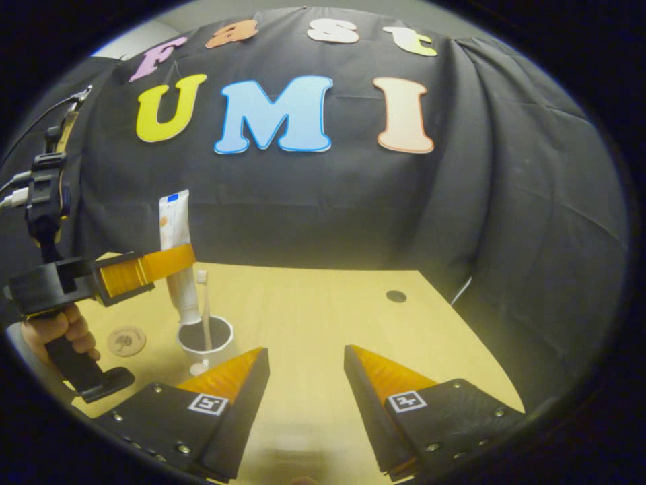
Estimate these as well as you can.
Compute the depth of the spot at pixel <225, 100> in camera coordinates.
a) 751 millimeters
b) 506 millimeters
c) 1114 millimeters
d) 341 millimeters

b

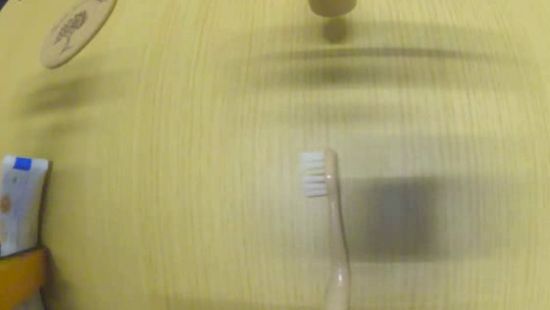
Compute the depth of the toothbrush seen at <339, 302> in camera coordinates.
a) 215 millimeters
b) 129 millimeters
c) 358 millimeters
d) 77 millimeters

b

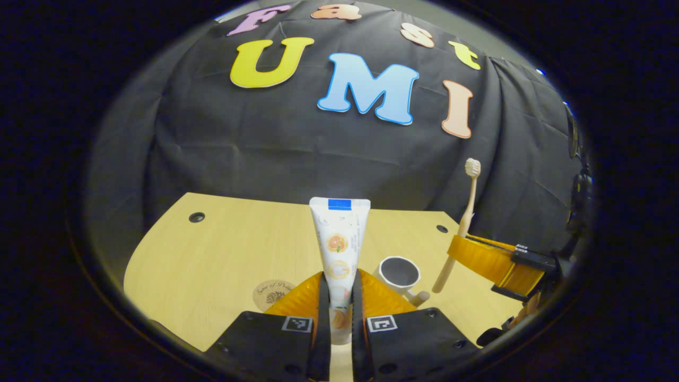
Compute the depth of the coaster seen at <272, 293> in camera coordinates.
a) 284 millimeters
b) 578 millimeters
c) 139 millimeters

a

